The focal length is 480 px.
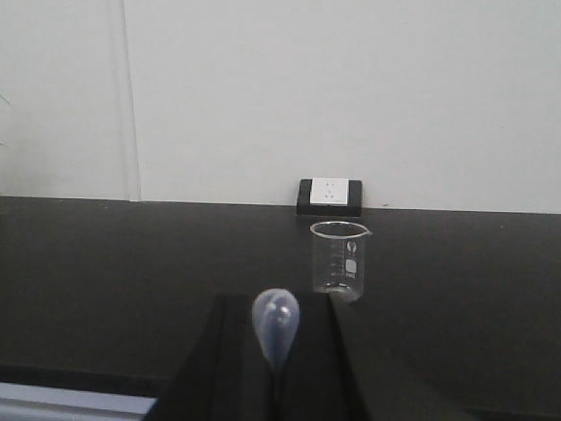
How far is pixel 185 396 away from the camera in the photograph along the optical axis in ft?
0.275

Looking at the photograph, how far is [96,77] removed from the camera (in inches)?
46.55

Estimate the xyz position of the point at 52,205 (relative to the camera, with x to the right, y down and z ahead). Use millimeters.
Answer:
(-573, -12, 1200)

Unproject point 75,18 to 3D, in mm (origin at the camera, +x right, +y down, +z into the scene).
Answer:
(-498, -466, 1152)

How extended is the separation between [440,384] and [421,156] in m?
0.731

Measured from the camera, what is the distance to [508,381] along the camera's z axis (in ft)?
1.562

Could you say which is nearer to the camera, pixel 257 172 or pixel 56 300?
pixel 56 300

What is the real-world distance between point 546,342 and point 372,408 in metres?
0.562

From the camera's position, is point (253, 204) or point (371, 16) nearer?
point (371, 16)

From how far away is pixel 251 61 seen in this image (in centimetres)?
111.8

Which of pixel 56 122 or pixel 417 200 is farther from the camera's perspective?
pixel 56 122

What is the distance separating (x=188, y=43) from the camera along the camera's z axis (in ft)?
3.703

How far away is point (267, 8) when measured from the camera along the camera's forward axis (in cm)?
108.1

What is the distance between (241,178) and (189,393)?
112.2 cm

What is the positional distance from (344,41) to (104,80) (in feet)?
1.951

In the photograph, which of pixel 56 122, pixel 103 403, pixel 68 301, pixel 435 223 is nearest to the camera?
pixel 103 403

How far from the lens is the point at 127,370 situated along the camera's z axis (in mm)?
506

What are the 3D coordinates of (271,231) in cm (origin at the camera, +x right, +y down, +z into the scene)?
(-1.8, 4.4, 97.5)

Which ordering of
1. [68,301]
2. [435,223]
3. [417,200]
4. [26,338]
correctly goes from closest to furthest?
1. [26,338]
2. [68,301]
3. [435,223]
4. [417,200]

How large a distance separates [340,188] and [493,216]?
34.1 centimetres

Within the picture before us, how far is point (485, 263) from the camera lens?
30.85 inches

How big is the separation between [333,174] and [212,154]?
1.008 ft

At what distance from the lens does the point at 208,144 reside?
46.72 inches
